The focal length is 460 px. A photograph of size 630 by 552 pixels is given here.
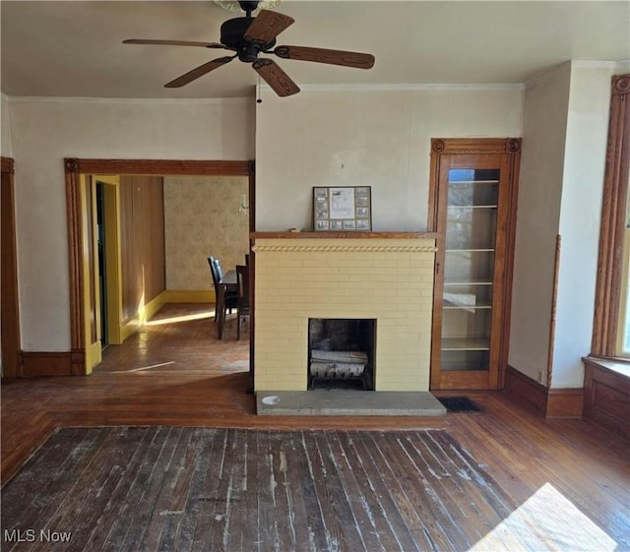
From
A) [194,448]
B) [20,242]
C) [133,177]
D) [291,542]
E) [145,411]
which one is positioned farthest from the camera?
[133,177]

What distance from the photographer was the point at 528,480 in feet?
8.65

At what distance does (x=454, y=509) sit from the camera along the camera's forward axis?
2.37 m

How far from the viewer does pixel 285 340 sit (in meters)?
3.79

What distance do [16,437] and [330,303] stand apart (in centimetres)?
242

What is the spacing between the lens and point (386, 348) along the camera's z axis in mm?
3820

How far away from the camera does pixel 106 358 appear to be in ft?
16.2

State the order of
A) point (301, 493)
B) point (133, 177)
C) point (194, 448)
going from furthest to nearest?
point (133, 177) > point (194, 448) > point (301, 493)

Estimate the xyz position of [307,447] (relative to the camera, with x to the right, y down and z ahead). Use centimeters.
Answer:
(-5, 113, 301)

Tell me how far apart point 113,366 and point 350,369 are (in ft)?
8.16

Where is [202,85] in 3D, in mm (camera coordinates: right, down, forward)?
(-907, -1537, 3666)

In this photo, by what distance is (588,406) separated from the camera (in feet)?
11.1

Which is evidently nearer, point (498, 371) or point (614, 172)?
point (614, 172)

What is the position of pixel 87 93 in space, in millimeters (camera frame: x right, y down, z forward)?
(-1978, -1581, 3955)

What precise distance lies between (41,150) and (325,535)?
13.1 ft

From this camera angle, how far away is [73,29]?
2617 millimetres

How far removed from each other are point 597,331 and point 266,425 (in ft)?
8.33

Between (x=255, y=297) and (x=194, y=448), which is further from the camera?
(x=255, y=297)

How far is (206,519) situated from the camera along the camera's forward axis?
7.43 ft

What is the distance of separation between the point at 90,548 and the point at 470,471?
6.75 feet

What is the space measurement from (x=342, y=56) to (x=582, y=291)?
98.2 inches

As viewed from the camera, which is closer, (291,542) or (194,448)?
(291,542)

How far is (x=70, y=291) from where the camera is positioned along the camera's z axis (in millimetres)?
4266
